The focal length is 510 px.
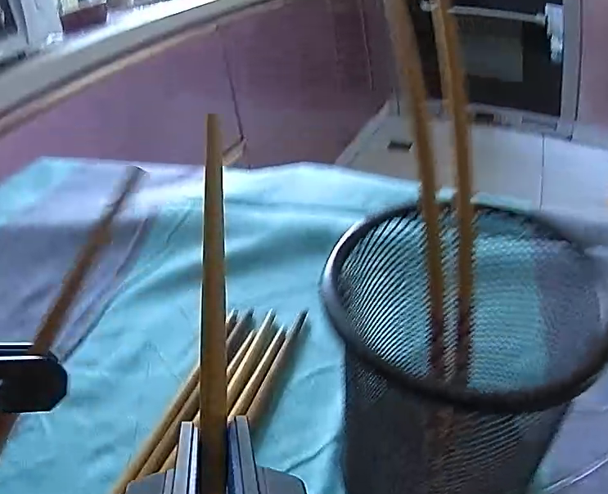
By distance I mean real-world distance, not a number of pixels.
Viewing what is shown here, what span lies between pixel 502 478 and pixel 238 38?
119.9 centimetres

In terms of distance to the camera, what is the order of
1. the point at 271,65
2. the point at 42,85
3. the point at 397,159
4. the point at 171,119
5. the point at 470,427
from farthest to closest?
the point at 397,159 > the point at 271,65 > the point at 171,119 > the point at 42,85 > the point at 470,427

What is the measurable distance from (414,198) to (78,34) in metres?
0.913

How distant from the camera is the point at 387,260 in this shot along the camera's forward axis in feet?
0.542

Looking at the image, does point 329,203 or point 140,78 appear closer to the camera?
point 329,203

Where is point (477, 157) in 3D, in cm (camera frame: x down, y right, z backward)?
(-39.2, 74.8, -204.3)

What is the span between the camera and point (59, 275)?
1.041 feet

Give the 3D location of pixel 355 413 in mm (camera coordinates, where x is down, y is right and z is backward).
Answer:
(51, 17, -149)

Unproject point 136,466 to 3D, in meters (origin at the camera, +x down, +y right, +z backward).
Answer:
(0.095, -0.071, -0.193)

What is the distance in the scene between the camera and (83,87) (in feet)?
2.450

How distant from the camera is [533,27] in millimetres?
1949

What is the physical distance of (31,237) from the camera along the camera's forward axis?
358 millimetres

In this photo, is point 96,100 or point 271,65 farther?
point 271,65

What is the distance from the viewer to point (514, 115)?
2.237 m

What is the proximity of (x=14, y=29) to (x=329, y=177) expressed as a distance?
2.575 ft

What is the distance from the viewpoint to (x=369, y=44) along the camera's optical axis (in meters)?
2.123

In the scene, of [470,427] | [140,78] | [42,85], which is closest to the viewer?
[470,427]

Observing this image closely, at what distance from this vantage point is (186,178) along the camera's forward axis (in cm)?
42.4

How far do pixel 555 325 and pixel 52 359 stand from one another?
160mm

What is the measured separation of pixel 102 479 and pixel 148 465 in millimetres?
23

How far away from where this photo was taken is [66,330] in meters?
0.271

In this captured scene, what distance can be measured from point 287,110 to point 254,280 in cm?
124.4
